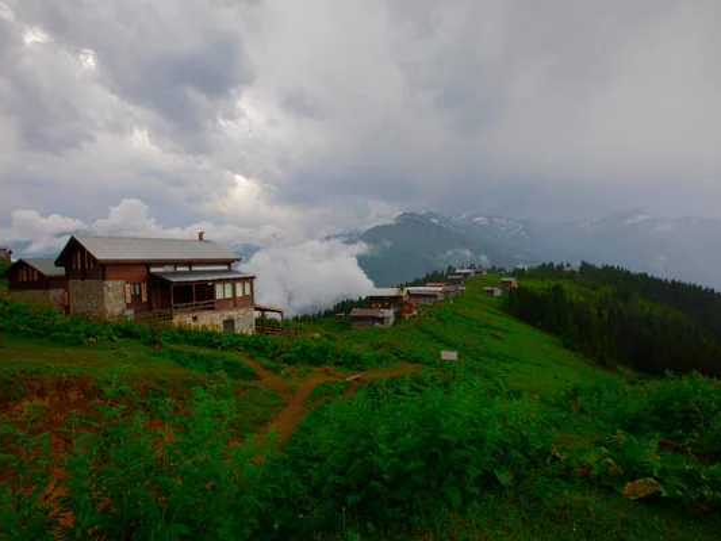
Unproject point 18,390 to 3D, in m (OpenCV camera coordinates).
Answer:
(-9.94, 3.49, 10.96)

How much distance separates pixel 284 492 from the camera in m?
7.06

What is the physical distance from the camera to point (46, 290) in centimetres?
3924

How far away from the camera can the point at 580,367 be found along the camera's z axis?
1975 inches

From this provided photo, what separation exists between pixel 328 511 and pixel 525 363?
38941 mm

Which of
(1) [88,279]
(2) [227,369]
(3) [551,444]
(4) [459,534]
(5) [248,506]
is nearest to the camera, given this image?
(5) [248,506]

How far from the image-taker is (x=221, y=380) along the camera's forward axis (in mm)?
16418

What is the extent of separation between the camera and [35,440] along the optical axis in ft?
12.3

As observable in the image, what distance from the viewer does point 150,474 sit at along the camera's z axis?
4.31m

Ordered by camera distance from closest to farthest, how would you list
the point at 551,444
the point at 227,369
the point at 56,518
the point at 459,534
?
the point at 56,518
the point at 459,534
the point at 551,444
the point at 227,369

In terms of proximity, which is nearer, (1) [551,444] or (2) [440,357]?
(1) [551,444]

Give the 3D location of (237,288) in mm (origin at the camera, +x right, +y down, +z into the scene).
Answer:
(-11911, 1821, 36944)

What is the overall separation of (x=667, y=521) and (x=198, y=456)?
7203 millimetres

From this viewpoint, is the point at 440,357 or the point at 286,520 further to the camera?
the point at 440,357

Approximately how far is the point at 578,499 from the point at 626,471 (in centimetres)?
143

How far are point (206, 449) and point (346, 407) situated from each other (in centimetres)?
536

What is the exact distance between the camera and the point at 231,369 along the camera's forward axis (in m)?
19.6

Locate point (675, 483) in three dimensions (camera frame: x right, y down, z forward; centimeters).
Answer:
(531, 361, 663)

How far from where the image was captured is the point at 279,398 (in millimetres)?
17237

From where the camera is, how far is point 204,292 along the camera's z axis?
35.6 m

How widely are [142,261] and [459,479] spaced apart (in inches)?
1238

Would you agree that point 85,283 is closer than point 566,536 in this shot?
No

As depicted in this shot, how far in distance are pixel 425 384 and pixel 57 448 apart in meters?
15.9
